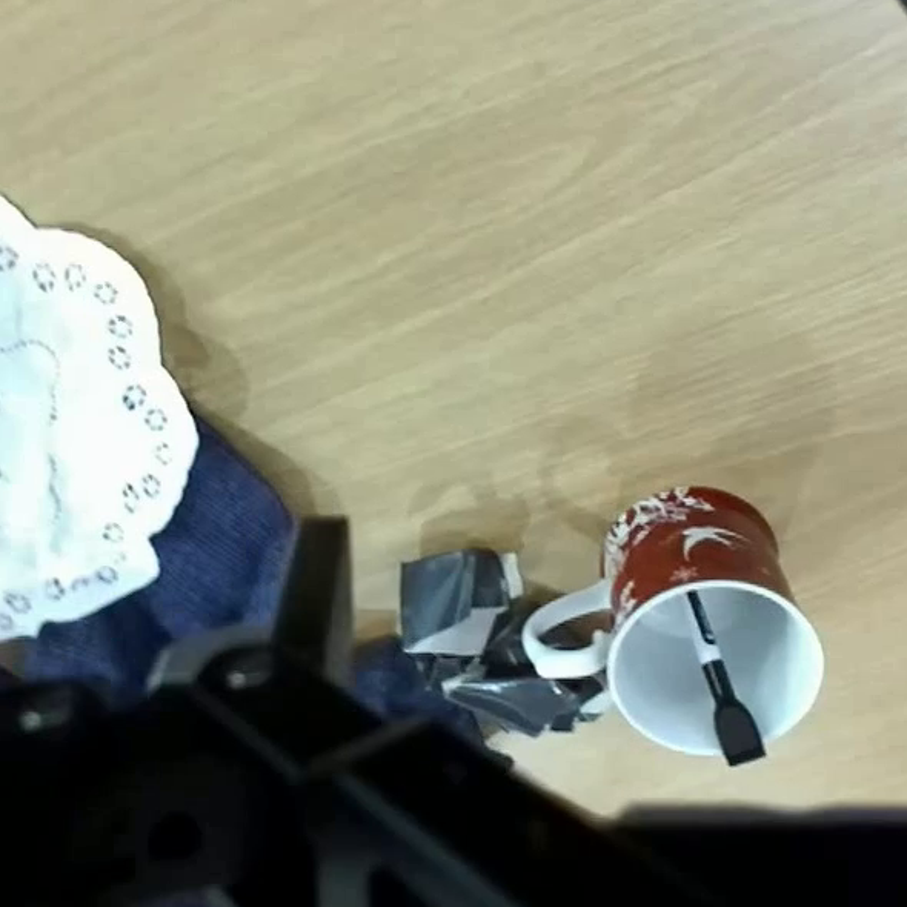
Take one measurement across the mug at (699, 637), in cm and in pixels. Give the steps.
Physical size ~ 11.9 cm
Edge pixels: (603, 551), (796, 723)
Size in the image = sqrt((796 - 603)**2 + (723 - 551)**2) = 259 px
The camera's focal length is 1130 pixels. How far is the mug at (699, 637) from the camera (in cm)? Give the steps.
Distance from the camera = focal length * physical size / size in the image = 1130 * 11.9 / 259 = 51.9 cm
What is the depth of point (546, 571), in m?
0.588
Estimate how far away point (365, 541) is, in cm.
58.8
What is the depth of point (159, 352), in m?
0.537
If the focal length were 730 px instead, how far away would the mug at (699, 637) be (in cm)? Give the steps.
Distance from the camera = focal length * physical size / size in the image = 730 * 11.9 / 259 = 33.5 cm
